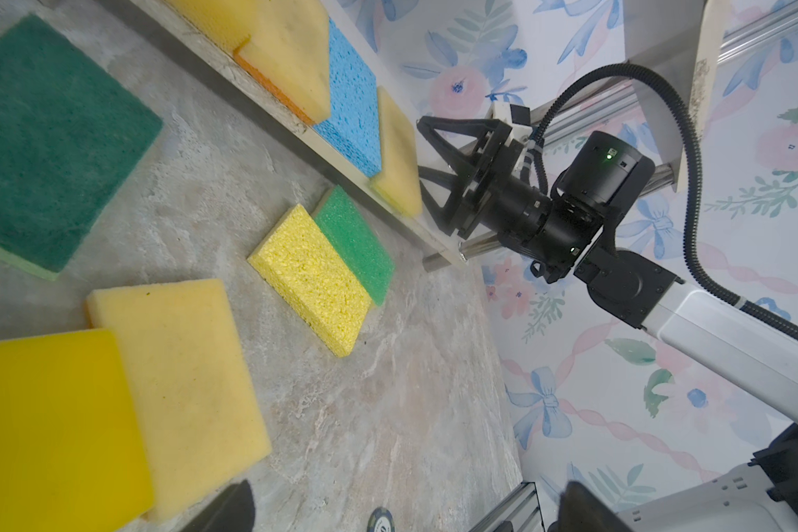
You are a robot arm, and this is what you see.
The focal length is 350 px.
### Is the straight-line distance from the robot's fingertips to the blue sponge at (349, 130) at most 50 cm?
yes

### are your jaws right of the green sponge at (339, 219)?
yes

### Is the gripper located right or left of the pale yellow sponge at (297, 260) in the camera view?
right

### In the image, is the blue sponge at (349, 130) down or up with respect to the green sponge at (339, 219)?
up

